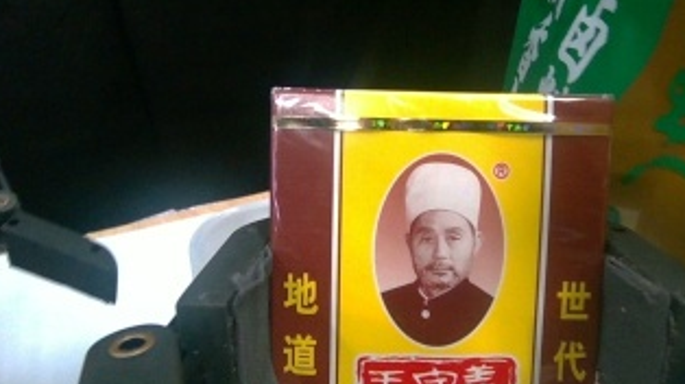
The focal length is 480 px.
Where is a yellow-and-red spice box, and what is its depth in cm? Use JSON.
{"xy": [439, 188], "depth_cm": 8.3}
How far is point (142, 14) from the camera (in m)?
0.92
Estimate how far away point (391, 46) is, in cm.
120.7
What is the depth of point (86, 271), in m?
0.16
